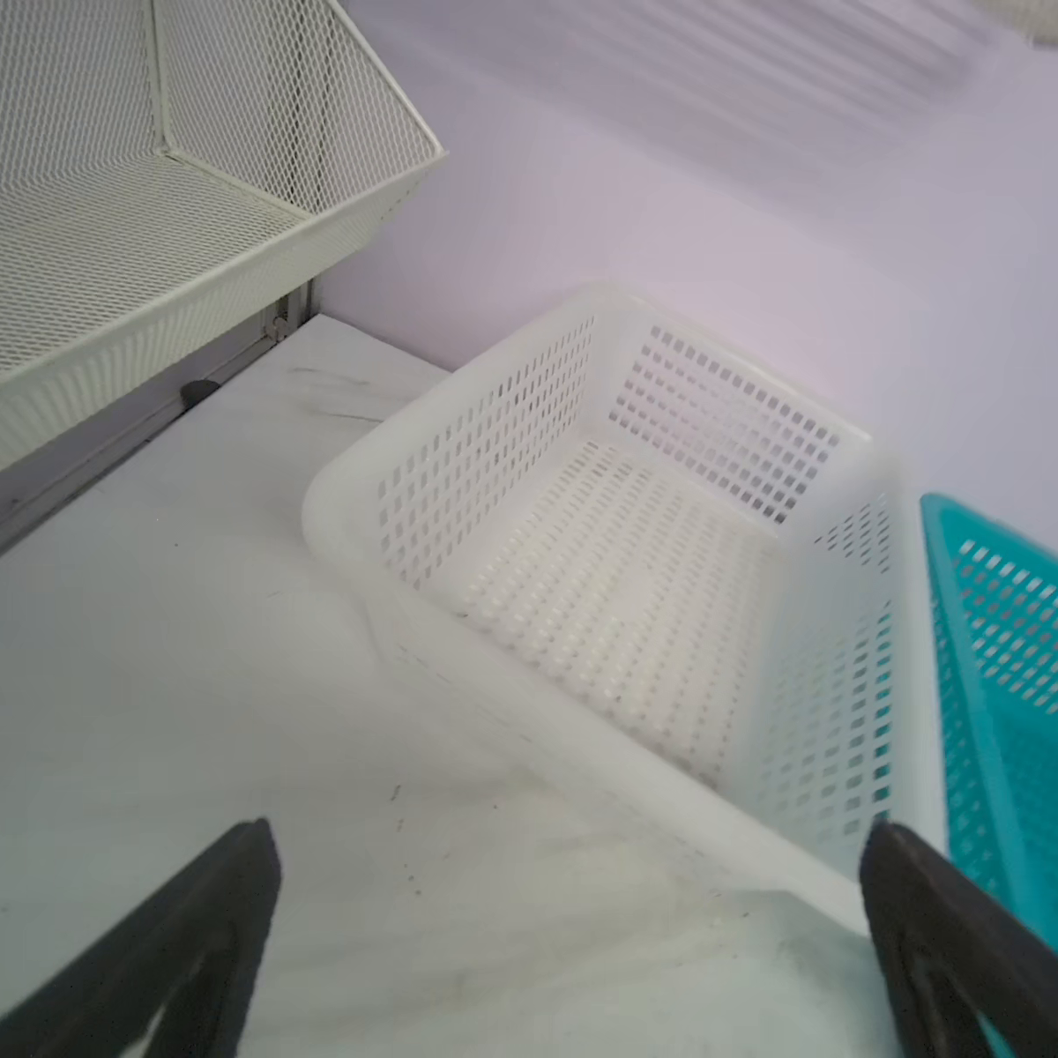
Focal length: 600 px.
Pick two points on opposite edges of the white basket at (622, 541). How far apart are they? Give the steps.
Real span ≈ 26.1 cm
Opposite edges: (396, 415), (939, 745)
Span in pixels = √((939 - 396)² + (745 - 415)²) = 635 px
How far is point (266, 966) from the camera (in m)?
0.208
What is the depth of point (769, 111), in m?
0.378
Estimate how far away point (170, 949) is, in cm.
7.1
